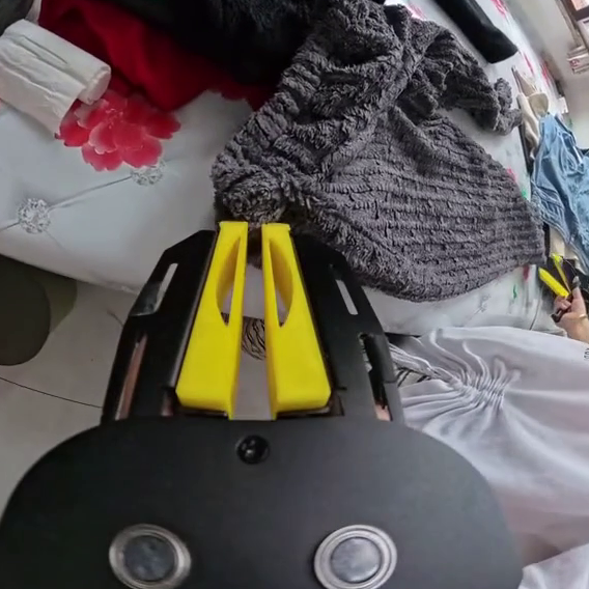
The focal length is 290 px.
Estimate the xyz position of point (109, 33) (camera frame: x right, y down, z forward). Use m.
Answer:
(-0.166, -0.227, 0.155)

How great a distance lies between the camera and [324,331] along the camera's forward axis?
83 millimetres

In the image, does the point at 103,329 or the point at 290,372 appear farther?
the point at 103,329

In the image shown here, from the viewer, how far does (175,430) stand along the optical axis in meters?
0.054

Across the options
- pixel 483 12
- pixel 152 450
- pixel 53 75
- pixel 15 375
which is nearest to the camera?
pixel 152 450

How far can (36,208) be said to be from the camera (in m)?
0.177

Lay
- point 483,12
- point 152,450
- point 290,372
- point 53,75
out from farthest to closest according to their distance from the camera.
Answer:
point 483,12
point 53,75
point 290,372
point 152,450

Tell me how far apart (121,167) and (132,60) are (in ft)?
0.329

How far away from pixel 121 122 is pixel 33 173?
9.4 cm

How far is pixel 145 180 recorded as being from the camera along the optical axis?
22.1cm

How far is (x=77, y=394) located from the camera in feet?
2.718

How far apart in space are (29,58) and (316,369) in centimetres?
31.5

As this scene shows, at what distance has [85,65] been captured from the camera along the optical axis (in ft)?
0.493

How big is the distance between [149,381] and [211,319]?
0.080ft

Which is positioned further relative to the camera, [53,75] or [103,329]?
[103,329]

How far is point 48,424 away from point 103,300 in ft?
1.794

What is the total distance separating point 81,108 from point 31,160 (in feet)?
0.222

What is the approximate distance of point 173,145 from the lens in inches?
9.05

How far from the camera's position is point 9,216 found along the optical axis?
0.546 ft

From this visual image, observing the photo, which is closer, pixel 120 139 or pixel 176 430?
pixel 176 430

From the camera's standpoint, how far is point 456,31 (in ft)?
1.626

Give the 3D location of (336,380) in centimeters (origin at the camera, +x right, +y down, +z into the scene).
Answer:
(1.1, 2.2, 7.4)

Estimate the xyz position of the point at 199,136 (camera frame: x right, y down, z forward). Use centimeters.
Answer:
(-9.0, -15.0, 24.1)
